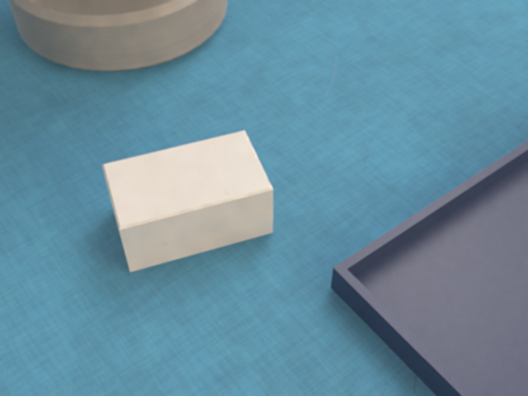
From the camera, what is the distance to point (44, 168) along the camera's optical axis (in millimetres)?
309

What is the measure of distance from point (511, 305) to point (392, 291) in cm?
4.6

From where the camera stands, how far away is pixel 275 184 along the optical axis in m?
0.30

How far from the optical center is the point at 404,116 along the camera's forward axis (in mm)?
332

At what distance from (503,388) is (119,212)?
153 mm

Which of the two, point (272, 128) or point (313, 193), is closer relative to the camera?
point (313, 193)

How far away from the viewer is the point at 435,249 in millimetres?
273

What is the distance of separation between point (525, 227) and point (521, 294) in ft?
0.12

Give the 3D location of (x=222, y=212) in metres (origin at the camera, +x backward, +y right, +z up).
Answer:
(-0.261, -0.016, -0.006)

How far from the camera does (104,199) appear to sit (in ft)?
0.97

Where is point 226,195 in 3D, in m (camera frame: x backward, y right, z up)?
(-0.259, -0.015, 0.001)

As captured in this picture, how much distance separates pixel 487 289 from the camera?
260mm

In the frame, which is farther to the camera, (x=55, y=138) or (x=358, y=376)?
(x=55, y=138)

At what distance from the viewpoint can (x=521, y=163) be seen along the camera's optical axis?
30.3 centimetres

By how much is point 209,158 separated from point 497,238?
12.4 centimetres

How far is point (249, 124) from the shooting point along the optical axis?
32.8 centimetres

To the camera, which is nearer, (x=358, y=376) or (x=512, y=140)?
(x=358, y=376)
